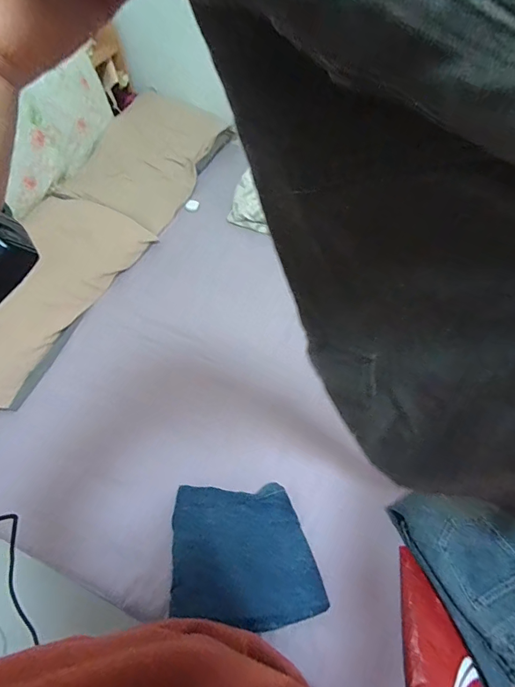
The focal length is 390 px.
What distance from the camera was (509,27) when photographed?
114 millimetres

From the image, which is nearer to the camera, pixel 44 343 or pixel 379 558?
pixel 379 558

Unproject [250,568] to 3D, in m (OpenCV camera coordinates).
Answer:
(-0.013, 0.430, 0.732)

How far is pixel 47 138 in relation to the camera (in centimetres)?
120.7

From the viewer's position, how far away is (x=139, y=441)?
0.969 m

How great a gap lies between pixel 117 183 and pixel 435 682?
1522mm

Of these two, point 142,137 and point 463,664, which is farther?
point 142,137

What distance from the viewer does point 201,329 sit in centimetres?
110.2

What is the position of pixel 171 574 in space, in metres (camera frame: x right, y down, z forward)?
(-0.168, 0.452, 0.751)

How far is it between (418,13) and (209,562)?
83.2 cm

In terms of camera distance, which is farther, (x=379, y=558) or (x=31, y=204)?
(x=31, y=204)

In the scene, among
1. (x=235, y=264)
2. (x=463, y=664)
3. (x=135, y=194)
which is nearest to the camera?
(x=463, y=664)

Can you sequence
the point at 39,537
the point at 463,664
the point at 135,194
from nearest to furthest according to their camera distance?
the point at 463,664 → the point at 39,537 → the point at 135,194

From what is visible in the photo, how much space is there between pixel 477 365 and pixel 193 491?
65.0 centimetres

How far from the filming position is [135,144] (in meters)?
1.388

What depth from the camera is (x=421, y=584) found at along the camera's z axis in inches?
28.41

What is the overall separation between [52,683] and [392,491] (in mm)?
723

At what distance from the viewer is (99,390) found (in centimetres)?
103.4

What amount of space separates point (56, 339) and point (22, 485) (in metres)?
0.377

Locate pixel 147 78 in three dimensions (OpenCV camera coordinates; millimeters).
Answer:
(-435, -1044, 1564)

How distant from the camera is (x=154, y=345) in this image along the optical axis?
1096mm

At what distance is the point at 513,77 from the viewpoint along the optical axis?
12.6 centimetres

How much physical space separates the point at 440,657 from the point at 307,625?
0.775ft
